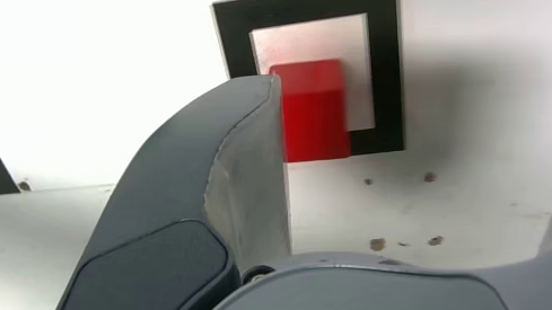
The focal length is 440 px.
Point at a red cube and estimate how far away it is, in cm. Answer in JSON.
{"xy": [313, 85], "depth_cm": 21.8}
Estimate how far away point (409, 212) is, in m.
0.29
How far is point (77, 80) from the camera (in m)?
0.26
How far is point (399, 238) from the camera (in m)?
0.30
